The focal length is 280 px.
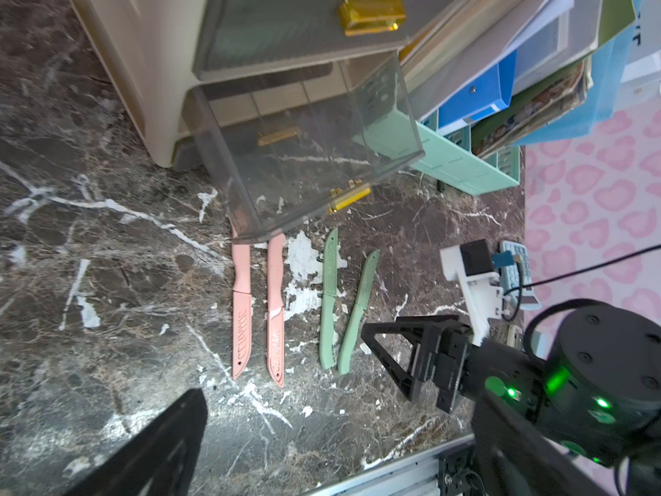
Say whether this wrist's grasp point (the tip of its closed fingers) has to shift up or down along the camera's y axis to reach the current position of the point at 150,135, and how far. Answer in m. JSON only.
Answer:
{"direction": "up", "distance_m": 0.132}

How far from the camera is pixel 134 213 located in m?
0.26

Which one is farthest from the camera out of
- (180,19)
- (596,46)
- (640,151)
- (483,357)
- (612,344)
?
(640,151)

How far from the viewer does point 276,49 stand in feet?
0.49

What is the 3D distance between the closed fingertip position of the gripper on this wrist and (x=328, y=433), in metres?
0.32

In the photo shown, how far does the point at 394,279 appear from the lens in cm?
43.7

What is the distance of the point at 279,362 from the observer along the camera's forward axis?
323 millimetres

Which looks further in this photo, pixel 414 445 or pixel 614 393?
pixel 414 445

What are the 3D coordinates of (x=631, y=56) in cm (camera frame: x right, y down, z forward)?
(37.4, -22.3, 33.3)

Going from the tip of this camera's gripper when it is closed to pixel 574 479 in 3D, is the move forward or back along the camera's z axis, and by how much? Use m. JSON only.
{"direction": "back", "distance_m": 0.037}

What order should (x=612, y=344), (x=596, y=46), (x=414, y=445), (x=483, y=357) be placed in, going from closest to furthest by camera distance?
(x=612, y=344) → (x=483, y=357) → (x=596, y=46) → (x=414, y=445)

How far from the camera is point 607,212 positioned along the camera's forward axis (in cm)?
65.2

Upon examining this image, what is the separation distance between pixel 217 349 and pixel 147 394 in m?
0.07

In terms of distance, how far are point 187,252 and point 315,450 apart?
271mm

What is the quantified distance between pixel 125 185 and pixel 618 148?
3.212ft

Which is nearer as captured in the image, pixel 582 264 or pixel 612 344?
pixel 612 344

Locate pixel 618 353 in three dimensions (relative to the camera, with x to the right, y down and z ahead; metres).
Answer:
(0.172, 0.059, 0.160)

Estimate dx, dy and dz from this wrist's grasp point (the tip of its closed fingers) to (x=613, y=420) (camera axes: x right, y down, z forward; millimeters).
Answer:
(158, 41, 58)

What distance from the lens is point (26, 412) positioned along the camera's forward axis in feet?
0.72

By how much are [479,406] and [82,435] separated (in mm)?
308

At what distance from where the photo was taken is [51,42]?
0.24 m

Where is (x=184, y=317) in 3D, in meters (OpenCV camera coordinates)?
(-0.144, 0.064, 0.278)

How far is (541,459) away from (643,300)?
0.83 meters

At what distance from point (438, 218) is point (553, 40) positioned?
267 mm

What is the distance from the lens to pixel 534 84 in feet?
1.14

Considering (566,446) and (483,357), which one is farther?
(483,357)

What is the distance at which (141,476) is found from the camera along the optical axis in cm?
6.6
